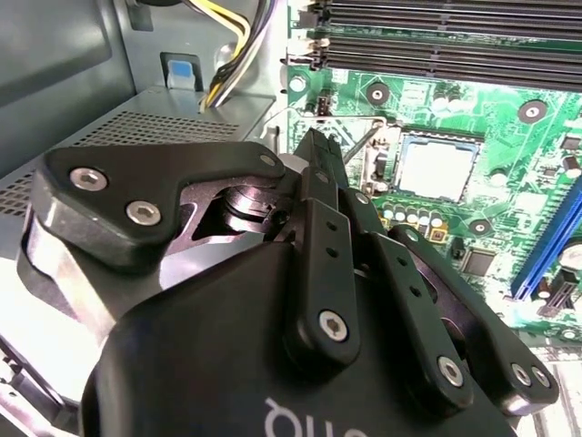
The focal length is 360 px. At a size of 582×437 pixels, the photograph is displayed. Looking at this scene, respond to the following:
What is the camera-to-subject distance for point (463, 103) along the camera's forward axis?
18.1cm

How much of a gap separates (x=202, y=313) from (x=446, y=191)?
18.0cm

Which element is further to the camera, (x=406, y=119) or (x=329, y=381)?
(x=406, y=119)

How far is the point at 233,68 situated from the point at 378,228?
0.379ft

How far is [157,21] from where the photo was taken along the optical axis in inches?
8.14

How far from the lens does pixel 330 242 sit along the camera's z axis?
0.306 ft

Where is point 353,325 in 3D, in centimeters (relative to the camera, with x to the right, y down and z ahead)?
(1.3, 2.2, 7.2)

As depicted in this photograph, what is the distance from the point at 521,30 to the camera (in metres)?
0.152

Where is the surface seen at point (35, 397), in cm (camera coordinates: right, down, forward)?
(-12.7, 9.0, 17.7)

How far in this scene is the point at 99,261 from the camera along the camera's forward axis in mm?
73

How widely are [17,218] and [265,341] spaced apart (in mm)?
114

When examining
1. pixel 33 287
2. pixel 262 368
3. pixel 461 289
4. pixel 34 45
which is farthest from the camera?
pixel 34 45

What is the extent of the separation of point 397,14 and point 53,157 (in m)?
0.152

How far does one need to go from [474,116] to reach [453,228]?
75 millimetres

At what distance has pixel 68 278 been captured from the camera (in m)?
0.074

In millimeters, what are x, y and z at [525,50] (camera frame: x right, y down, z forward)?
(104, -74, 158)

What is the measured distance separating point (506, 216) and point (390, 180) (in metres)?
0.072

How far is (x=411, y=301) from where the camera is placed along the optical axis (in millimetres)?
87

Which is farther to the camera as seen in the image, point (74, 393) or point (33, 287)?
point (74, 393)

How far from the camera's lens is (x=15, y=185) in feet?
0.478

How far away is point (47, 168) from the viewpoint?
71 millimetres

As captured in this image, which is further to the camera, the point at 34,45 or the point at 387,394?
the point at 34,45

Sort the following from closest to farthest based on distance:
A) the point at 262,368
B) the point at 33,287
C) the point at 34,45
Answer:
the point at 262,368
the point at 33,287
the point at 34,45
